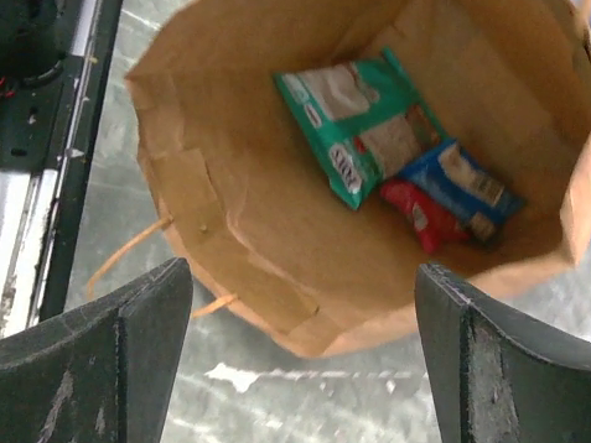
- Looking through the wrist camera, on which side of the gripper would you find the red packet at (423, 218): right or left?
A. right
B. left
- A
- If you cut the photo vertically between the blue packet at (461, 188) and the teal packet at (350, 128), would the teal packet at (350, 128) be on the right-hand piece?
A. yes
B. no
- B
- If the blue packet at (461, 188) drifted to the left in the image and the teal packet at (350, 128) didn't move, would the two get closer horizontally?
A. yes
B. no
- A
